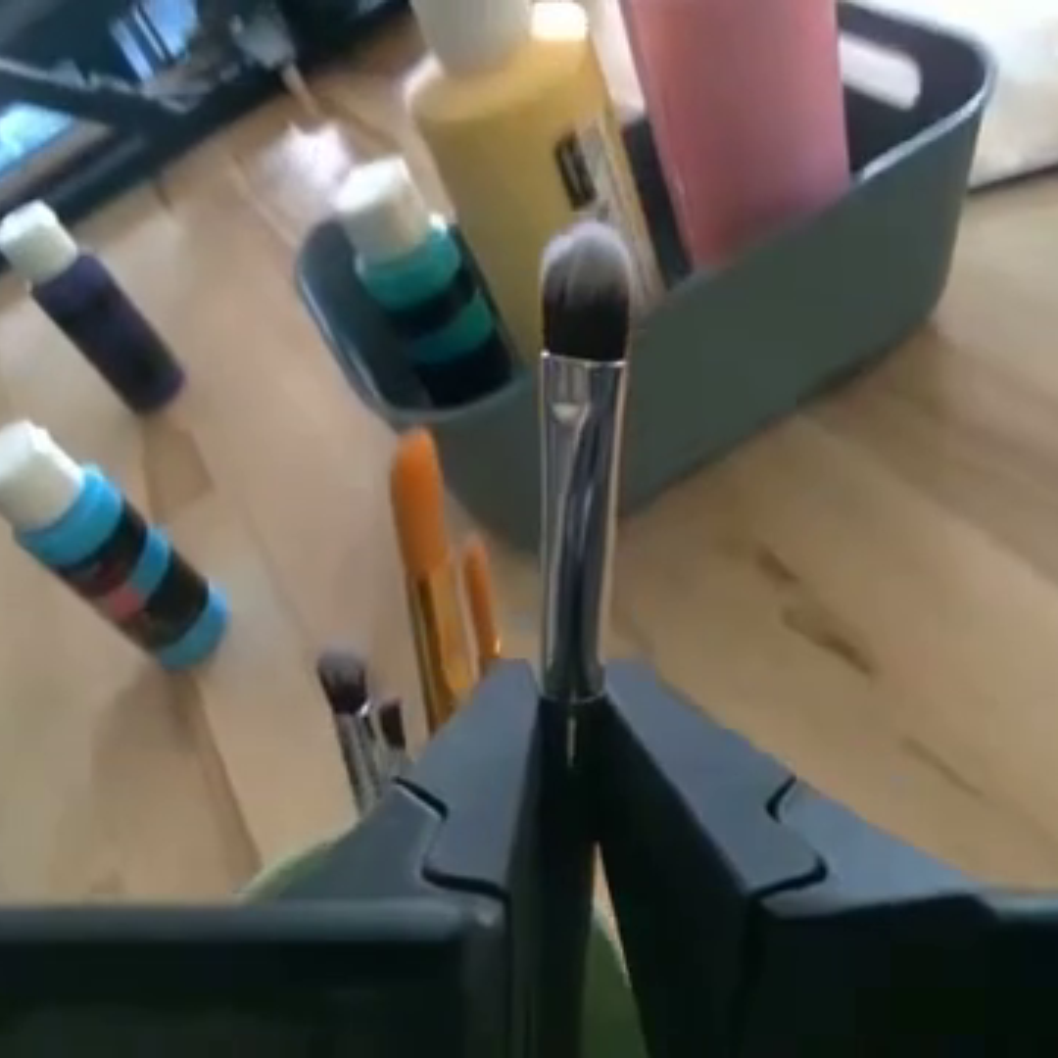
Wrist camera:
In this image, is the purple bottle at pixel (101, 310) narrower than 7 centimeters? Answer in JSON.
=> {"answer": true}
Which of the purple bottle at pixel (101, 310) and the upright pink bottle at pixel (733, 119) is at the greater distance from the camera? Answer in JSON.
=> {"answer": "purple bottle"}
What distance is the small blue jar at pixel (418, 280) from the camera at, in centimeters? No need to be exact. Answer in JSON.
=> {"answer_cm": 31}
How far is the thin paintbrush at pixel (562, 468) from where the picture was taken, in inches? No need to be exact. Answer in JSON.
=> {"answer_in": 3}
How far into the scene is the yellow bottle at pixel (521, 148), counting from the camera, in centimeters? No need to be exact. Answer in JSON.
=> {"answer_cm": 23}
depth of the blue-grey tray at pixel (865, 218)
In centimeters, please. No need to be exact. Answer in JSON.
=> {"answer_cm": 26}
